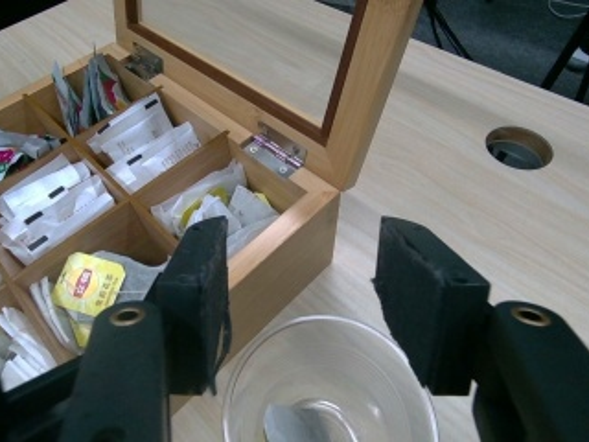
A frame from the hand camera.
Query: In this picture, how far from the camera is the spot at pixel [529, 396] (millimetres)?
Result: 56 millimetres
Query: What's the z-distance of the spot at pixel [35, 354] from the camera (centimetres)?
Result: 17.2 centimetres
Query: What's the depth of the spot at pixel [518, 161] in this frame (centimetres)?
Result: 33.0 centimetres
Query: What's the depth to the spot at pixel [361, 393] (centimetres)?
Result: 22.1 centimetres
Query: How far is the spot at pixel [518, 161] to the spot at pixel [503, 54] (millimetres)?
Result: 1376 millimetres
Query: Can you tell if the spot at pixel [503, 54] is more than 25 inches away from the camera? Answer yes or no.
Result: yes
